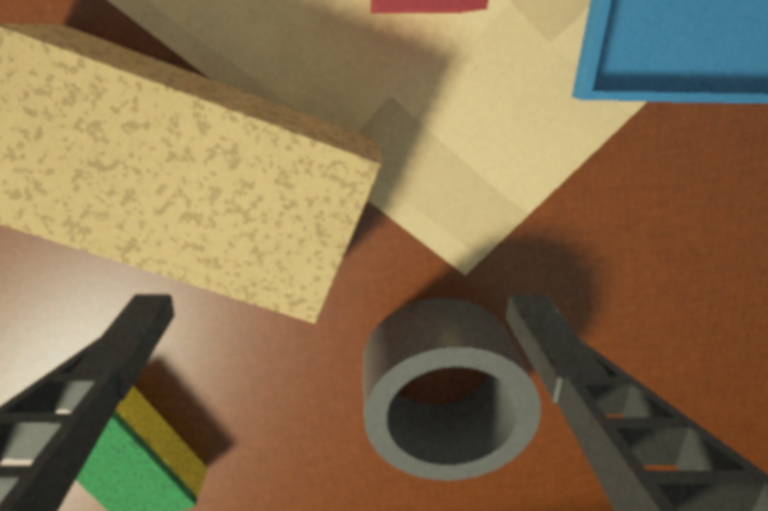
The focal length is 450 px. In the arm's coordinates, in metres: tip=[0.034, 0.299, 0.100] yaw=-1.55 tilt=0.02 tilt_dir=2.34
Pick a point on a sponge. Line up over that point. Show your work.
Sponge: at (141, 467)
Spot straight below the gripper: (345, 175)
Error right in the image ~ -0.138 m
Error up in the image ~ -0.216 m
Image right, in the arm's axes = (cos(yaw), sin(yaw)) = (cos(-1.55), sin(-1.55)) = (0.021, -1.000)
Image up, in the arm's axes = (-sin(yaw), cos(yaw)) = (1.000, 0.021)
Move = error right * image right + error up * image up = -0.138 * (0.021, -1.000) + (-0.216) * (1.000, 0.021) = (-0.219, 0.133) m
Target = tip + move = (0.034, 0.299) + (-0.219, 0.133) = (-0.185, 0.432) m
Distance to move = sqrt((-0.219)**2 + 0.133**2) = 0.256 m
Lined up already (within 0.02 m)? 0.256 >= 0.02, so no
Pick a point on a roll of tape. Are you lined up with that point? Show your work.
Roll of tape: at (455, 425)
Spot straight below the gripper: (345, 175)
Error right in the image ~ 0.075 m
Error up in the image ~ -0.183 m
Image right, in the arm's axes = (cos(yaw), sin(yaw)) = (cos(-1.55), sin(-1.55)) = (0.021, -1.000)
Image up, in the arm's axes = (-sin(yaw), cos(yaw)) = (1.000, 0.021)
Move = error right * image right + error up * image up = 0.075 * (0.021, -1.000) + (-0.183) * (1.000, 0.021) = (-0.181, -0.079) m
Target = tip + move = (0.034, 0.299) + (-0.181, -0.079) = (-0.147, 0.220) m
Distance to move = sqrt((-0.181)**2 + (-0.079)**2) = 0.197 m
Lined up (within 0.02 m)? 0.197 >= 0.02, so no
